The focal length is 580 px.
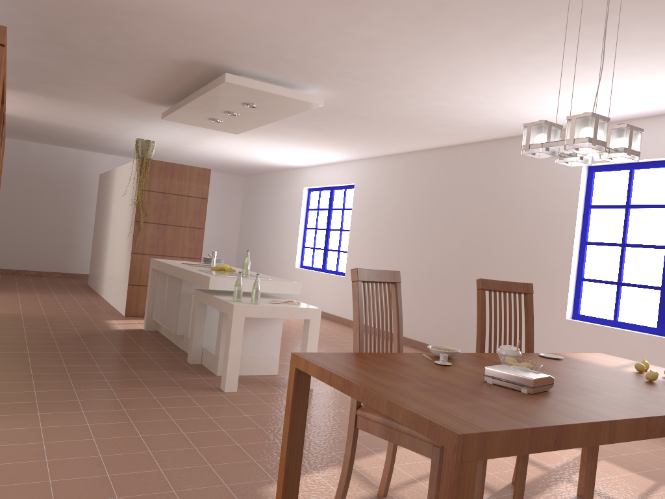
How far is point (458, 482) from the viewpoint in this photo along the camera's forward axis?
4.40ft

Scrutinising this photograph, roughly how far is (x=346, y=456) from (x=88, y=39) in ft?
12.0

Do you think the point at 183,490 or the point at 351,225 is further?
the point at 351,225

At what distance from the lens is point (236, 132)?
22.1ft

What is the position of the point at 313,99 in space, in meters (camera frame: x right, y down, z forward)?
(-0.17, -1.30, 4.98)

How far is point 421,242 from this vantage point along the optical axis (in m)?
7.24

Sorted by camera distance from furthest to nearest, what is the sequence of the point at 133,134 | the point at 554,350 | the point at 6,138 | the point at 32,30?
1. the point at 6,138
2. the point at 133,134
3. the point at 554,350
4. the point at 32,30

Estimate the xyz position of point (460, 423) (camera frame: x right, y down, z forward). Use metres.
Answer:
(0.32, 0.43, 1.42)

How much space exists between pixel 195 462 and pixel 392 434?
1.15 m

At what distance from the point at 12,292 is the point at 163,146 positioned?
3.19 m

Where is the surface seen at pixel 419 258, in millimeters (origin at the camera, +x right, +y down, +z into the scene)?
(1099, 118, 7244)

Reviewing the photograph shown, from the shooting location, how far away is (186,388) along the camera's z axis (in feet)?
13.8

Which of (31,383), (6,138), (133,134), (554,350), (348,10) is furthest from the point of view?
(6,138)

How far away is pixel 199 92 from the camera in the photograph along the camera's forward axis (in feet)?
17.1

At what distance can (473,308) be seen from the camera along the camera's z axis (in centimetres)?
636

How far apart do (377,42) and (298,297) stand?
6719mm

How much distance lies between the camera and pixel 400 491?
9.13ft

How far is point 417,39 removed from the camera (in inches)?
143

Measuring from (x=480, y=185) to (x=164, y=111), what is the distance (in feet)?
11.8

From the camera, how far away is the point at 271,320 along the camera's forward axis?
4.89m

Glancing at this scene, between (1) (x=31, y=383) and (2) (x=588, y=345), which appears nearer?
(1) (x=31, y=383)

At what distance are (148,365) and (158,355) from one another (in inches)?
17.2
